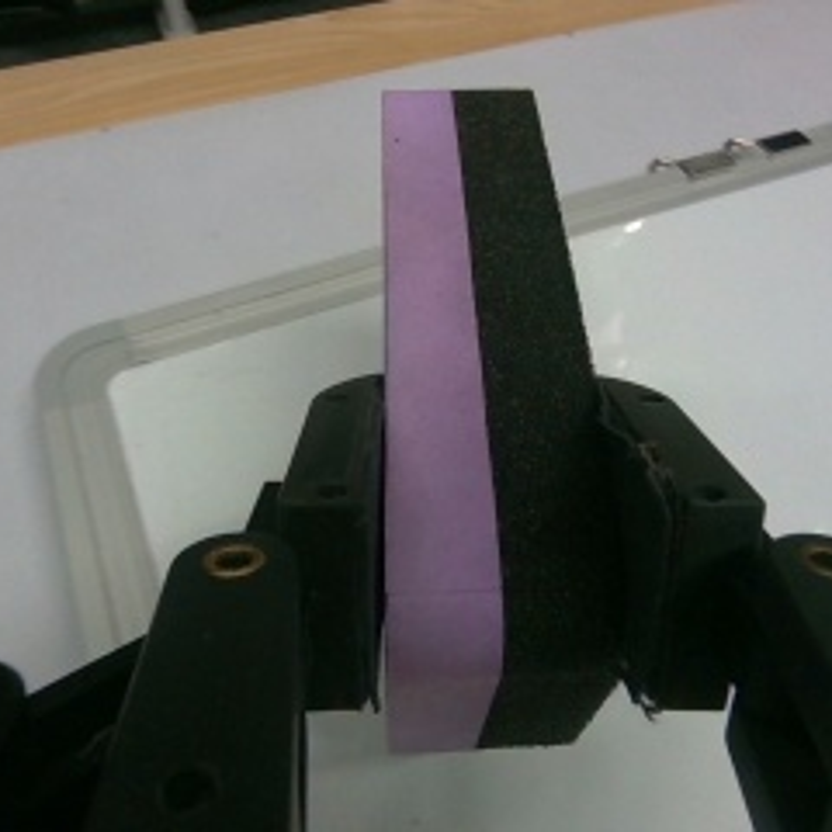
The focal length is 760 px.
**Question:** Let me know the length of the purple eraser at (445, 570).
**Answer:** 103 millimetres.

